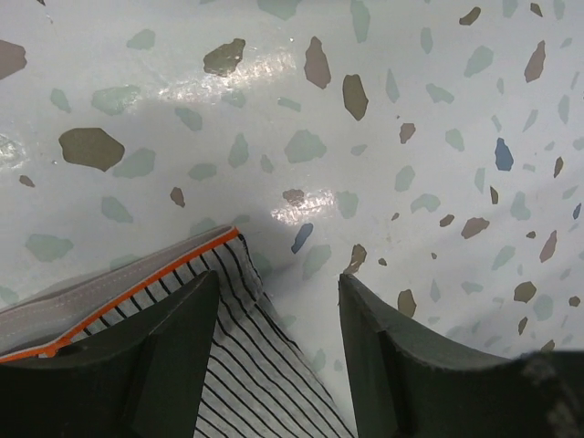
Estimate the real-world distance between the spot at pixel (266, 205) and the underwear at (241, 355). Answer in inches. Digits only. 3.0
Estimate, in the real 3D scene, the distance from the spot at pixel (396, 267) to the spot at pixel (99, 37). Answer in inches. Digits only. 6.7
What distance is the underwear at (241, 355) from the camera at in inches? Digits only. 6.9
